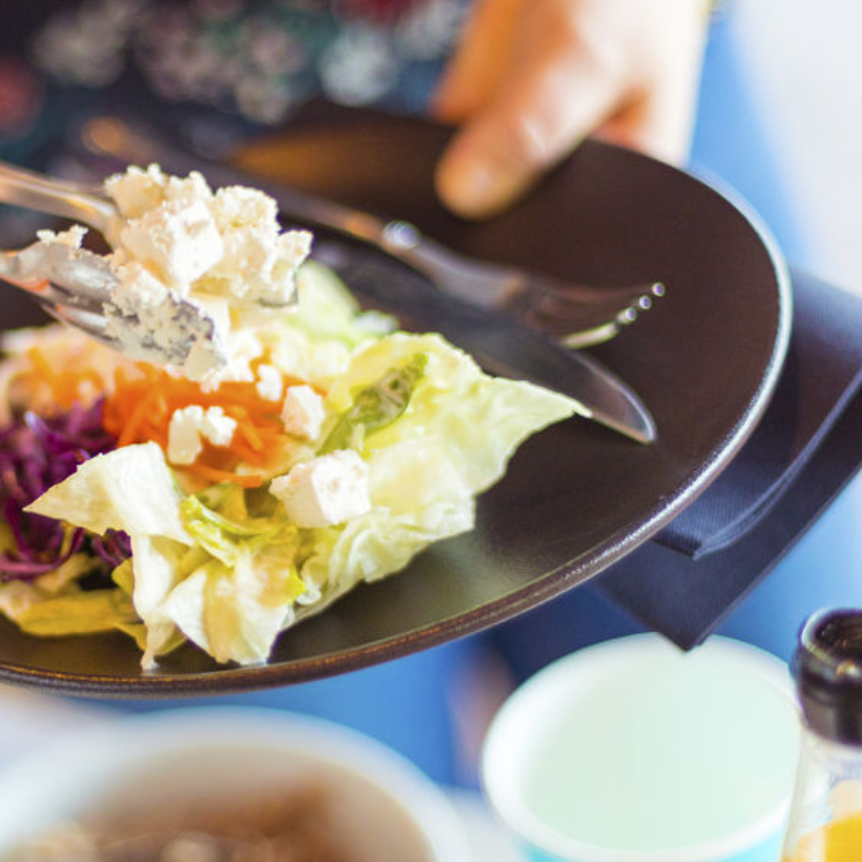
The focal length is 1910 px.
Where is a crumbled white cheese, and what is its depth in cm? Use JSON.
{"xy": [195, 266], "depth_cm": 49.9}
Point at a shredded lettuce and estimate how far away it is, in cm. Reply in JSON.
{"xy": [247, 529], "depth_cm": 49.4}
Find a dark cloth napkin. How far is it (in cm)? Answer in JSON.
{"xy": [779, 462], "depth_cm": 48.4}
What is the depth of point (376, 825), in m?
0.646
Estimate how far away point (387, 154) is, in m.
0.683
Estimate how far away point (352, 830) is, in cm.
65.6
